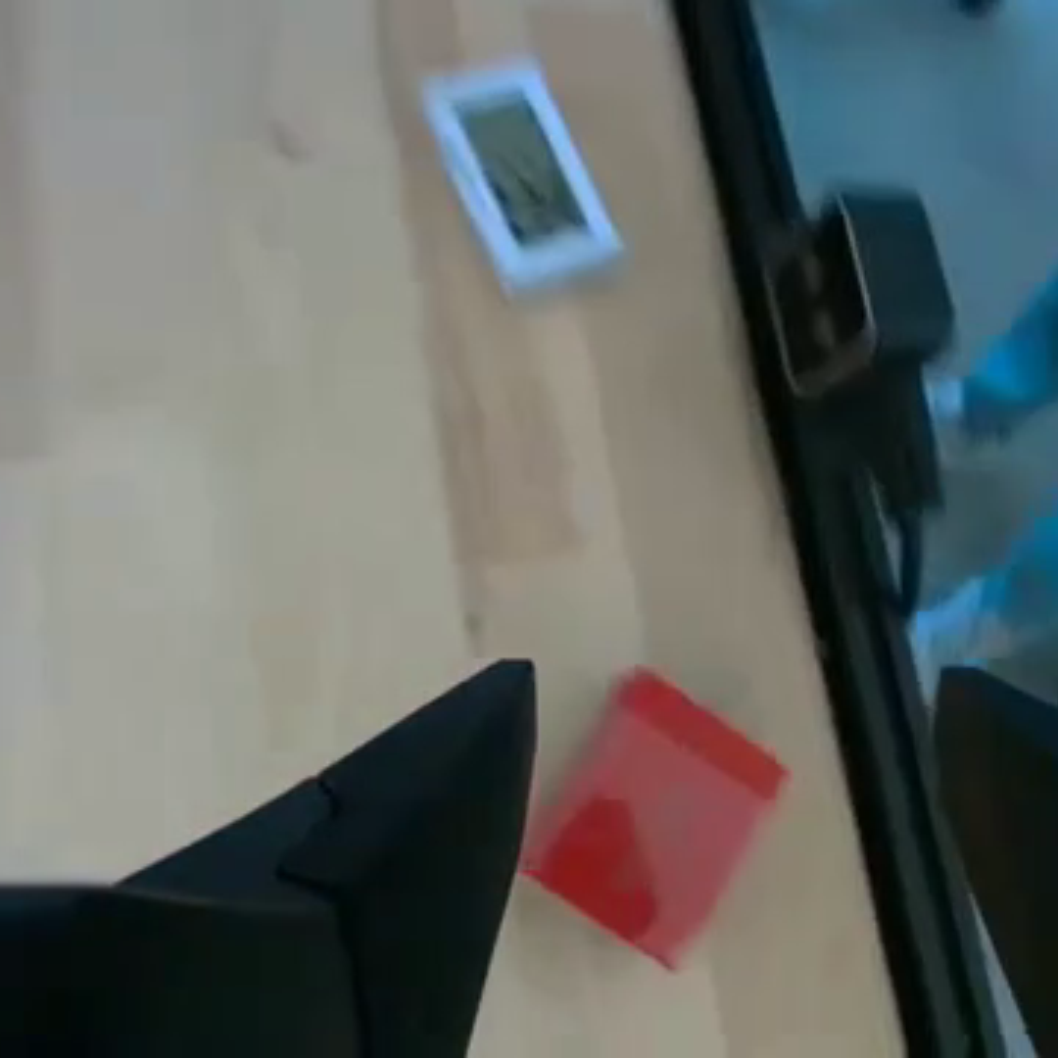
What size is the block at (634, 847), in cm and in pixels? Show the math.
Physical span ~ 5.4 cm
Edge pixels: (591, 919), (714, 716)
Span in the image = sqrt((714 - 591)**2 + (919 - 716)**2) = 237 px
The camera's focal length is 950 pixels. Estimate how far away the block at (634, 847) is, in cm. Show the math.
Distance from the camera = focal length * physical span / span in the image = 950 * 5.4 / 237 = 21.6 cm
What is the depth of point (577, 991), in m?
0.231
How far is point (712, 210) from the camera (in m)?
0.297
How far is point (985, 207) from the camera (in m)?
1.120
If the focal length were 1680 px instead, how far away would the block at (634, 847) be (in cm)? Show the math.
Distance from the camera = focal length * physical span / span in the image = 1680 * 5.4 / 237 = 38.3 cm
